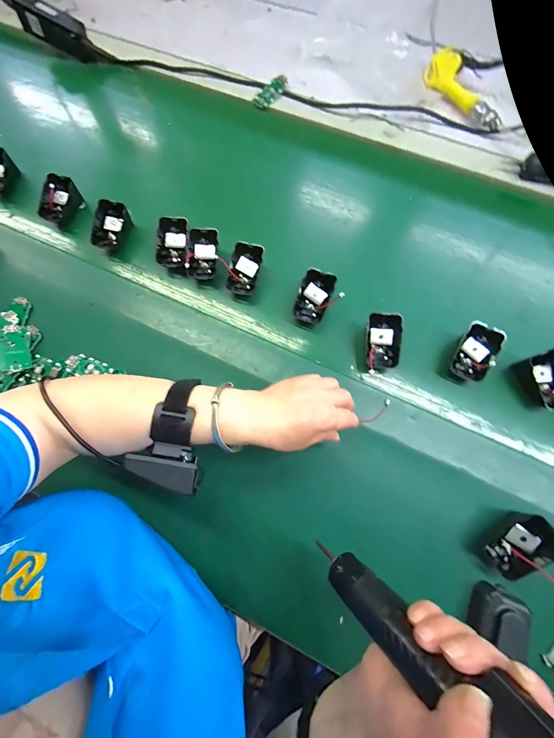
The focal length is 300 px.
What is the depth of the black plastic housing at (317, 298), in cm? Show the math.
Edge pixels: (322, 272), (304, 327)
True size across the view ≈ 7.9 cm
Size in pixels = sqrt((322 - 304)^2 + (327 - 272)^2) = 58 px
Depth = focal length * true size / size in pixels = 300 * 7.9 / 58 = 40.9 cm
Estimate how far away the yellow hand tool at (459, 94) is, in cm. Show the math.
Edge pixels: (435, 51), (499, 131)
True size across the view ≈ 17.4 cm
Size in pixels = sqrt((499 - 435)^2 + (131 - 51)^2) = 102 px
Depth = focal length * true size / size in pixels = 300 * 17.4 / 102 = 51.2 cm
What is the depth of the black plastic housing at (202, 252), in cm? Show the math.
Edge pixels: (206, 228), (200, 282)
True size across the view ≈ 7.8 cm
Size in pixels = sqrt((206 - 200)^2 + (282 - 228)^2) = 54 px
Depth = focal length * true size / size in pixels = 300 * 7.8 / 54 = 43.3 cm
